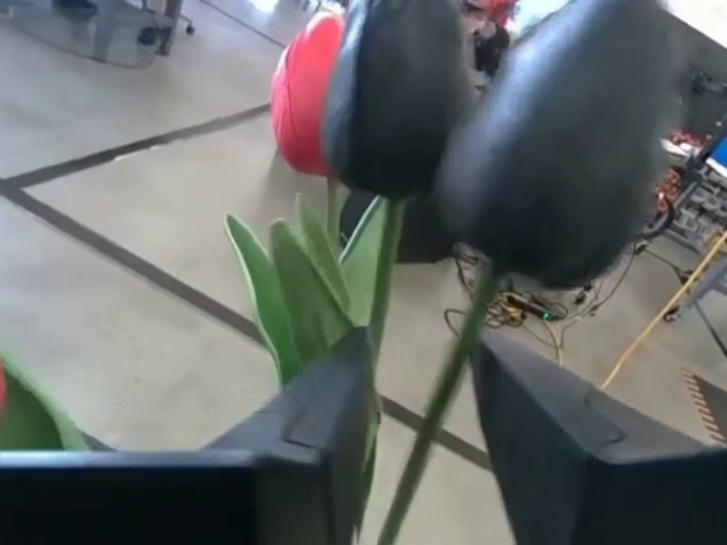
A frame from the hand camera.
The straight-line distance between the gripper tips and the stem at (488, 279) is 3.0cm.
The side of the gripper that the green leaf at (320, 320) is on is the left.
